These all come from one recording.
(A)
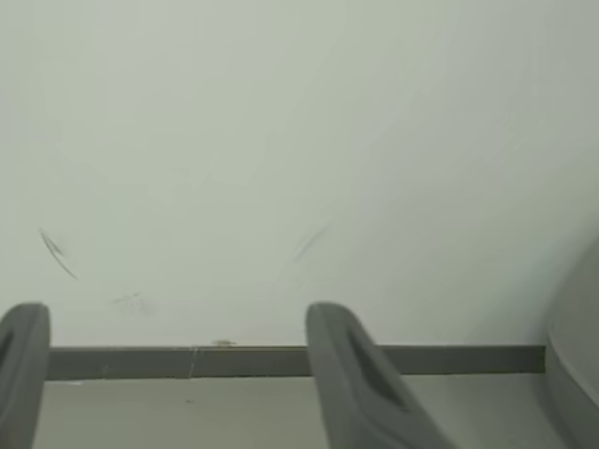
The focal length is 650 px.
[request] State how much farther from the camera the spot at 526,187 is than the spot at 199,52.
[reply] The camera's distance to the spot at 526,187 is greater than its distance to the spot at 199,52 by 18.5 centimeters.
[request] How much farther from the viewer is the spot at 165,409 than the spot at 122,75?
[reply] The distance from the camera to the spot at 165,409 minus the distance to the spot at 122,75 comes out to 15.3 centimeters.
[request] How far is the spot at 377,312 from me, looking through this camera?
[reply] The distance between the lens and the spot at 377,312 is 74.8 centimeters.
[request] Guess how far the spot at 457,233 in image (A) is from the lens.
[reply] The range from the camera to the spot at 457,233 in image (A) is 70.7 centimeters.
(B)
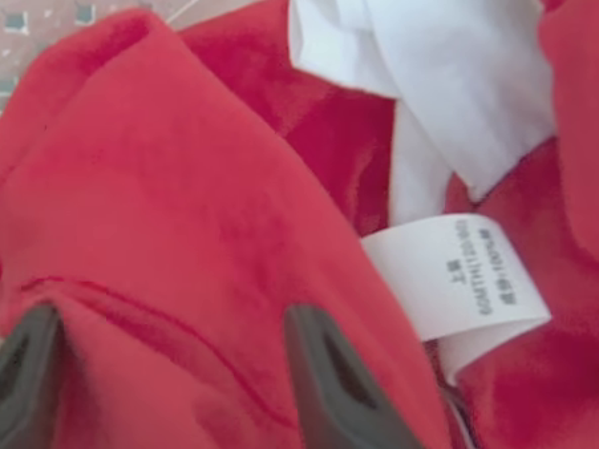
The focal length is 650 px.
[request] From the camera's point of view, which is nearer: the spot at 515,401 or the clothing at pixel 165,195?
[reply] The nearer to the camera, of the spot at 515,401 and the clothing at pixel 165,195, is the clothing at pixel 165,195.
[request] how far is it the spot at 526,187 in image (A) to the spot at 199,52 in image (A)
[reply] Measured point to point, the spot at 526,187 in image (A) and the spot at 199,52 in image (A) are 36.7 centimeters apart.
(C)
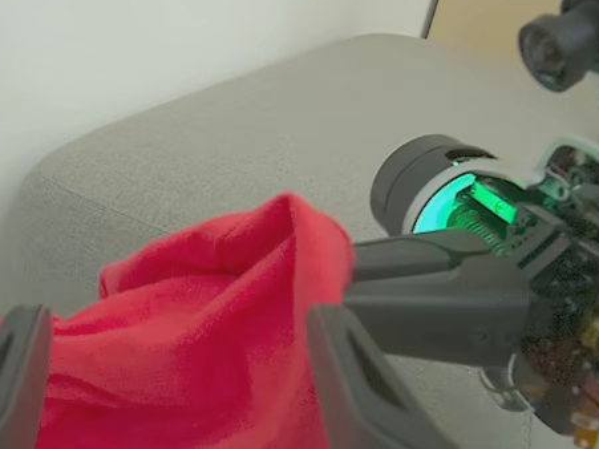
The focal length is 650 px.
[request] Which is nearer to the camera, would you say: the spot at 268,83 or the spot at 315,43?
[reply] In the comparison between the spot at 268,83 and the spot at 315,43, the closer to the camera is the spot at 268,83.
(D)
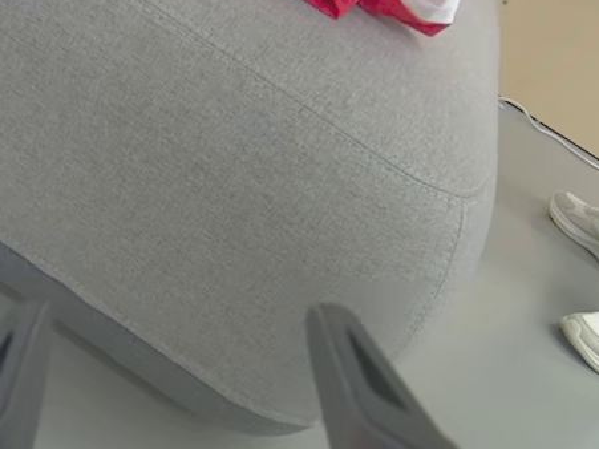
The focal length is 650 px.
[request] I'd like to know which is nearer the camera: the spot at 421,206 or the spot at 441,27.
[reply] Of the spot at 421,206 and the spot at 441,27, the lower depth value goes to the spot at 421,206.
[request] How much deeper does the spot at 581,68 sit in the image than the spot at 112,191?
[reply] The camera's distance to the spot at 581,68 is greater than its distance to the spot at 112,191 by 126.9 centimeters.
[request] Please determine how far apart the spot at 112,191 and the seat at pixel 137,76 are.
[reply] Going straight from the spot at 112,191 to the seat at pixel 137,76 covers 8.0 centimeters.
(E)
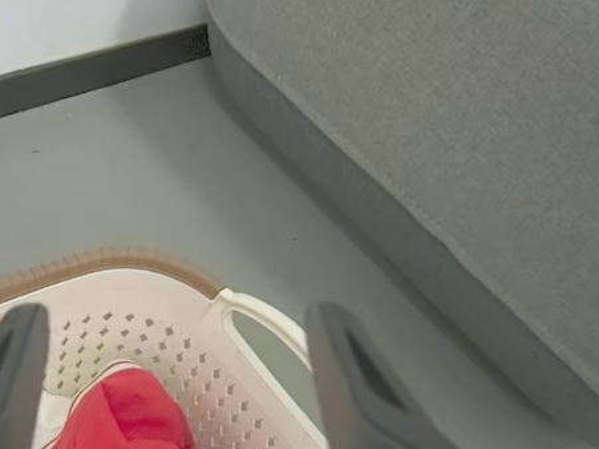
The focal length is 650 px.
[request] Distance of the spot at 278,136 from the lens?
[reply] The spot at 278,136 sits 61.1 centimeters from the camera.
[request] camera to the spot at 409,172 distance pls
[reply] The spot at 409,172 is at a depth of 50.2 centimeters.
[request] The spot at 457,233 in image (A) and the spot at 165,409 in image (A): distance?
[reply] The straight-line distance between the spot at 457,233 in image (A) and the spot at 165,409 in image (A) is 35.1 centimeters.
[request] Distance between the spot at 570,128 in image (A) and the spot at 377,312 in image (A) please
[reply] The spot at 570,128 in image (A) and the spot at 377,312 in image (A) sit about 26.6 centimeters from each other.
